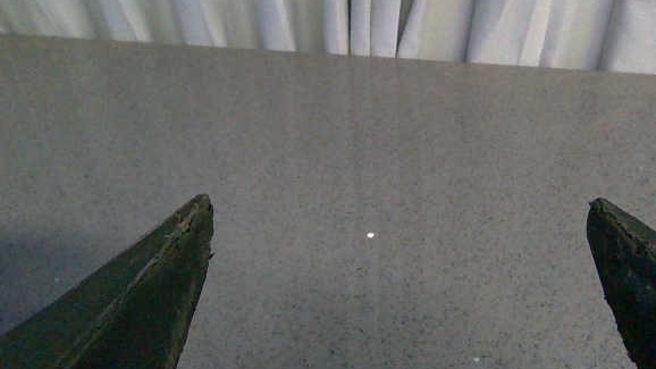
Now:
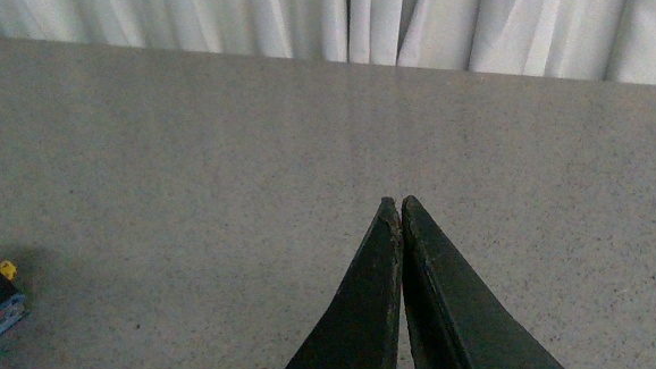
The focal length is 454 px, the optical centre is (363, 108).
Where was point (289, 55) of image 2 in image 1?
[292, 48]
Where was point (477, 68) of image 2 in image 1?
[474, 59]
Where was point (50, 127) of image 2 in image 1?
[63, 117]
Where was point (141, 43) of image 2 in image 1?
[148, 39]
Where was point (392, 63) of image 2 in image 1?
[391, 55]
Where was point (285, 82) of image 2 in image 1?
[288, 74]
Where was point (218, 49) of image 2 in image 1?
[223, 43]
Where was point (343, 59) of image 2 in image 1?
[344, 52]
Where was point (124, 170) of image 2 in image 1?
[135, 156]
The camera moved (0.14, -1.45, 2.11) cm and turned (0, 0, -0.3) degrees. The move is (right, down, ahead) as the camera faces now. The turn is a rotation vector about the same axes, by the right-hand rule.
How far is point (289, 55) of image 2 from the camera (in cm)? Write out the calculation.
In image 1: (292, 48)
Lens distortion: small
With the camera's turn undone = (292, 48) rotated by (0, 0, 0.3) degrees = (292, 48)
Parallax in y = 48 - 55 = -7 px, too small to triangulate
Depth: about 71.6 cm
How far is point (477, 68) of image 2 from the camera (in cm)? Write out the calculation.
In image 1: (474, 59)
Lens distortion: small
With the camera's turn undone = (474, 59) rotated by (0, 0, 0.3) degrees = (474, 60)
Parallax in y = 60 - 68 = -8 px, too small to triangulate
Depth: about 64.2 cm
